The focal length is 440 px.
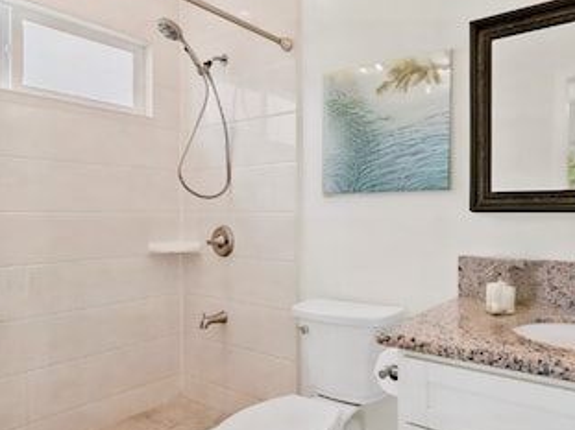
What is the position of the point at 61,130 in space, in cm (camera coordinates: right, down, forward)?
(-95, -38, 224)

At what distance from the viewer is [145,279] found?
2487 millimetres

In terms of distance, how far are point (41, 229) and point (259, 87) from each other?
114 cm

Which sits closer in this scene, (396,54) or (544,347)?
(544,347)

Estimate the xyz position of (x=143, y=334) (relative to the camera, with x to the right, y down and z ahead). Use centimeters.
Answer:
(-69, 62, 248)

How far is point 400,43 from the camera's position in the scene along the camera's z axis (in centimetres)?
165

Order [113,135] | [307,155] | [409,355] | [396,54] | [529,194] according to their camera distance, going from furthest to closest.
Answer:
1. [113,135]
2. [307,155]
3. [396,54]
4. [529,194]
5. [409,355]

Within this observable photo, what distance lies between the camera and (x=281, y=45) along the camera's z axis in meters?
2.05

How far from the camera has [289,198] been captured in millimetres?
2055

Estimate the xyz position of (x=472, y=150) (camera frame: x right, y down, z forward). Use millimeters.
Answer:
(664, -230, 1434)

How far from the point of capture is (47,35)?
2267 millimetres

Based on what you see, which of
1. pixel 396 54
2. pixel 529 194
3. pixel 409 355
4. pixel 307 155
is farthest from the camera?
pixel 307 155

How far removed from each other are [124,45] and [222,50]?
1.65ft

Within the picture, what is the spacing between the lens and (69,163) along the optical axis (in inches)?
88.6

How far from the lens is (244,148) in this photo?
7.44 ft

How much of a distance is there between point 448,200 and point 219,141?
1.32 metres

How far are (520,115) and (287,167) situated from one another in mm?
1061

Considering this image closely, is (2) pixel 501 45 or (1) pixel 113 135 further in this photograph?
(1) pixel 113 135

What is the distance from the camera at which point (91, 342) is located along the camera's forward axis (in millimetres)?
2312

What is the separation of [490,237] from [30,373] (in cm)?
200

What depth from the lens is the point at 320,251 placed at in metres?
1.95

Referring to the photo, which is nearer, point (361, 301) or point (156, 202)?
point (361, 301)

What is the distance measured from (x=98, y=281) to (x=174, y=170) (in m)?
0.68
